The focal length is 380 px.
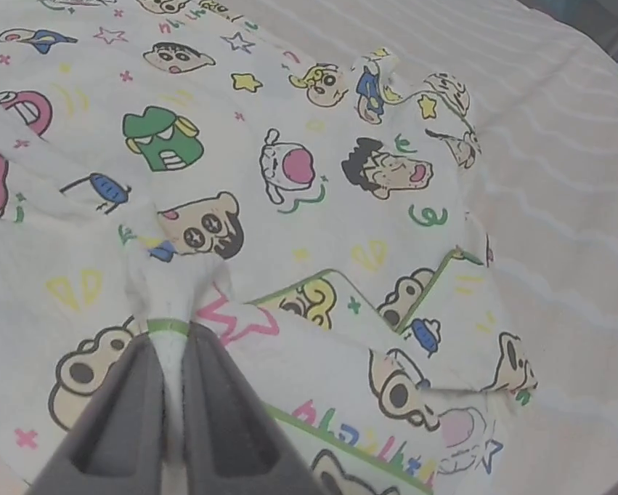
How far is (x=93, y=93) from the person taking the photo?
0.184 meters

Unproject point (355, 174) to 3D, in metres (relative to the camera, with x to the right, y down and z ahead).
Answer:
(0.031, -0.046, 0.249)

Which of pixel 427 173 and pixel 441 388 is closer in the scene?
pixel 441 388

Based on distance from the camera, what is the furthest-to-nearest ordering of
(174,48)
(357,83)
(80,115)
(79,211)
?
(357,83) → (174,48) → (80,115) → (79,211)

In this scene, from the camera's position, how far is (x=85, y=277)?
0.441 feet

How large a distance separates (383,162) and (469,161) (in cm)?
6.9

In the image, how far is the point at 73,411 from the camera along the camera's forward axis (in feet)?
0.365

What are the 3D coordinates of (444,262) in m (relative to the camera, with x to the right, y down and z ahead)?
(0.074, 0.010, 0.217)

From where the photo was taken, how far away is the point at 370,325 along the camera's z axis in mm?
185

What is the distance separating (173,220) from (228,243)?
3.0 centimetres

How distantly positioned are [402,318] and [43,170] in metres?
0.188

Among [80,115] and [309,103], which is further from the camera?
[309,103]

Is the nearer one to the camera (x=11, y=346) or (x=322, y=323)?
(x=11, y=346)

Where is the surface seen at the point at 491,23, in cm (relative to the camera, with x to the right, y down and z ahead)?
(36.5, -37.0, 62.4)

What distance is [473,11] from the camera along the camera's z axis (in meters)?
0.650

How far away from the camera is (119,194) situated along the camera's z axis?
15.7 cm

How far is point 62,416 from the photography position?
0.109 meters

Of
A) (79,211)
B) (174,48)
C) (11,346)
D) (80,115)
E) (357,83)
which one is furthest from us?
(357,83)

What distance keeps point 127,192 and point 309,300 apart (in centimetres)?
9.9

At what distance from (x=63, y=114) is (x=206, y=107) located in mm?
92

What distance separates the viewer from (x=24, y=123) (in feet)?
0.492

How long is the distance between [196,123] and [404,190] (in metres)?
0.135

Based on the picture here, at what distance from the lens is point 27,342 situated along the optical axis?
11.2 centimetres
